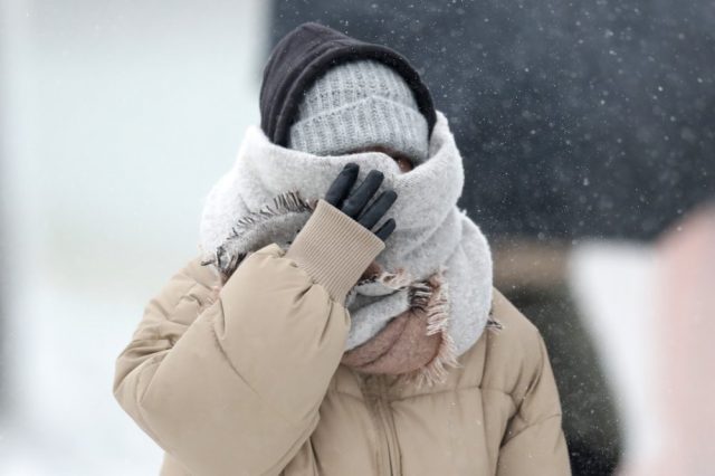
<question>Work out how far pixel (226, 369) is from the camera's viewpoint. Give it in feet.</question>
<answer>Around 5 ft</answer>
<question>The black glove closer than 10 ft to the lens?</question>
<answer>Yes</answer>
<question>In this picture, how far from the camera is the gray fringed scarf, in feet?</question>
<answer>Around 6 ft</answer>
<question>What's the z-distance of the white knit hat from the camera, in feet?</question>
<answer>Around 6 ft</answer>
<question>Camera distance of the jacket cuff at (334, 249), in feet?</question>
<answer>Around 5 ft</answer>
<question>From the camera, how far is pixel (255, 304), in feet?</question>
<answer>Around 5 ft</answer>
